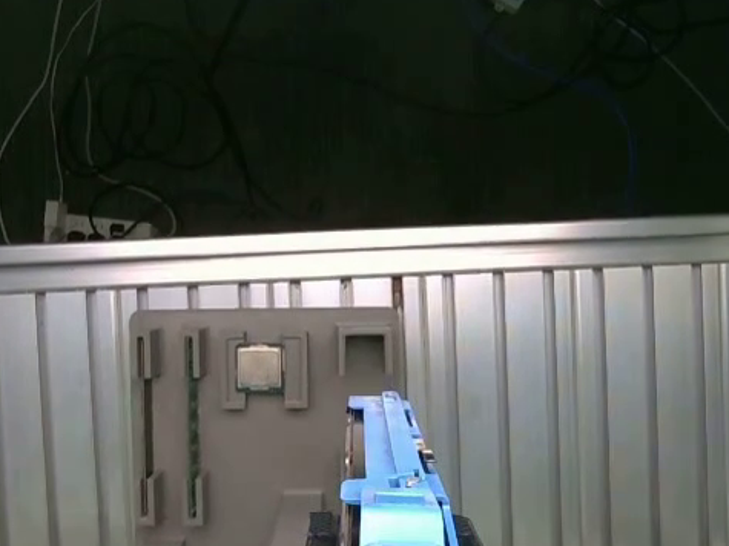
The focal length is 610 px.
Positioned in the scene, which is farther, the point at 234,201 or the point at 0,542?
the point at 234,201

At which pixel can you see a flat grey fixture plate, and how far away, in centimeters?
[270,467], 45.9 centimeters

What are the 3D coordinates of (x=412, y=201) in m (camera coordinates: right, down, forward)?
(0.101, -0.152, 1.316)

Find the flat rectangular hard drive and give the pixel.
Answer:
[392,444]

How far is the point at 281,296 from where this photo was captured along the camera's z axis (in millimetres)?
472

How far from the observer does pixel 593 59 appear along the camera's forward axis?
133.6 cm

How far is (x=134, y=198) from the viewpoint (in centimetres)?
130.0

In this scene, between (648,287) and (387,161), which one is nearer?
(648,287)

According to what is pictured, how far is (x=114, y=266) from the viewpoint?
0.47 metres

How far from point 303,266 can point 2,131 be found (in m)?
1.15

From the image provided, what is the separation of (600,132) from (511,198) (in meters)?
0.24

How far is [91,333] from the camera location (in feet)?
1.54

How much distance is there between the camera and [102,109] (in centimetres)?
130.8

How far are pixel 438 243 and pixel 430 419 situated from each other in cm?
13.7

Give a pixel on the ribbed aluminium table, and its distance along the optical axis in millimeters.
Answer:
(634, 422), 479 millimeters

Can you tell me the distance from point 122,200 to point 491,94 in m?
0.83

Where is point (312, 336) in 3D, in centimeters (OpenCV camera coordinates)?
(-4.0, 4.9, 46.2)

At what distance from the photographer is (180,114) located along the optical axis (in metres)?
1.31

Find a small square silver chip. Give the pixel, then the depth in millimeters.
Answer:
(257, 368), 450 millimeters

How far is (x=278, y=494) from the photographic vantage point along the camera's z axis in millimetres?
459
